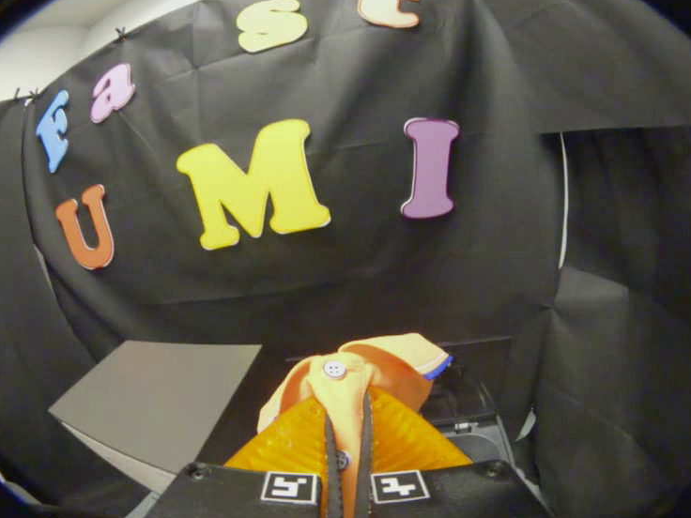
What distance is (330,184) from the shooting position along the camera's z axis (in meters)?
0.722

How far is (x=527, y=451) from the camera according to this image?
2.219 feet

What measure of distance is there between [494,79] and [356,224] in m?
0.593

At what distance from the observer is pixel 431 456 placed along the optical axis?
7.6 centimetres

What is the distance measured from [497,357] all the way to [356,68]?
777mm

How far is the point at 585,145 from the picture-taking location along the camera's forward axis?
1.495 feet

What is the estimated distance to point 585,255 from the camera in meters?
0.552

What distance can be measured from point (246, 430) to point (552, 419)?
83.2cm

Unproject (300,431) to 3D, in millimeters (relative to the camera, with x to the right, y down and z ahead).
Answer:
(-18, 78, 100)

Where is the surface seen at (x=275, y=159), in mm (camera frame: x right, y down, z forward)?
(-171, -279, 692)

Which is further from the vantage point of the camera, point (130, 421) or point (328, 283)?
point (328, 283)

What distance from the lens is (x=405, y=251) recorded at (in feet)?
2.543

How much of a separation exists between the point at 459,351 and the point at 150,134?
96.7cm

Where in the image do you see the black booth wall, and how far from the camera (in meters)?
[325,285], 0.812 meters

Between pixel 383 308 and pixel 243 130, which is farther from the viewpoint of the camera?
pixel 383 308

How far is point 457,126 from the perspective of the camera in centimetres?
65.9

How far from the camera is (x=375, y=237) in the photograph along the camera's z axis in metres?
0.766

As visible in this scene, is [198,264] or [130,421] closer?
[130,421]
